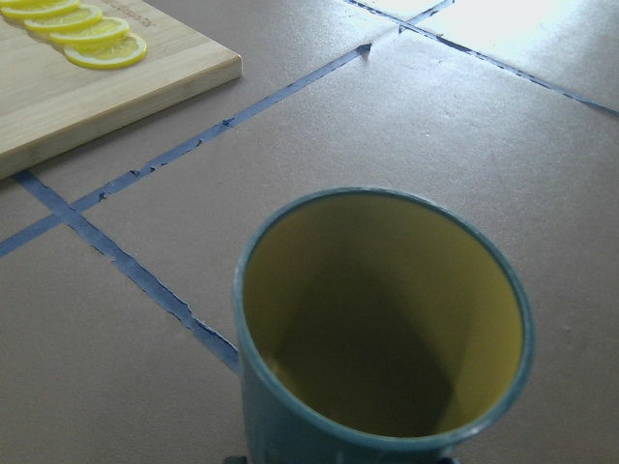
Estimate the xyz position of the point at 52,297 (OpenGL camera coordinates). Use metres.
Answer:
(-0.124, -0.030, -0.217)

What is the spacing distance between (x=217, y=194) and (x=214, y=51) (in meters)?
0.153

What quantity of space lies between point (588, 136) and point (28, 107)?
16.54 inches

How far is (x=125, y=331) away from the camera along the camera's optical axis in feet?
0.688

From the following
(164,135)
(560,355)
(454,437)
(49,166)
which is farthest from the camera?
(164,135)

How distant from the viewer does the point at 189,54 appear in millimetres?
356

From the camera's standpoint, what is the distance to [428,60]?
431mm

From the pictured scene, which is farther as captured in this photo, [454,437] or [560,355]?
[560,355]

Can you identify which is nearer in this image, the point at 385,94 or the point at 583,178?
the point at 583,178

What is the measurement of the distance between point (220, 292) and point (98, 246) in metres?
0.072

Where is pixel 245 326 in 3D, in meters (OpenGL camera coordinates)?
(-0.016, -0.023, -0.111)

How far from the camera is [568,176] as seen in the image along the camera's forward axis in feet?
1.086

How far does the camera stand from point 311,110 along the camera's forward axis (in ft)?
1.150

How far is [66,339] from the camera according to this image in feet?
0.668

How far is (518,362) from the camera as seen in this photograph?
0.387 ft

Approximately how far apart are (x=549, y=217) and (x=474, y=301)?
0.614 ft

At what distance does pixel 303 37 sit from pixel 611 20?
419mm

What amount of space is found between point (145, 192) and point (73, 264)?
6.1 centimetres

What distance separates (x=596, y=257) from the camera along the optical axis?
10.95 inches

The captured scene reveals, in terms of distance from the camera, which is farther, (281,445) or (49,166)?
(49,166)

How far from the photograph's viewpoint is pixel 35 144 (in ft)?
0.884

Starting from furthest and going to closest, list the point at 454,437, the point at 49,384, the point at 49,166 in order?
the point at 49,166, the point at 49,384, the point at 454,437

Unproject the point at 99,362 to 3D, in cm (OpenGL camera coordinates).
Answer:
(-9.3, -5.7, -19.9)
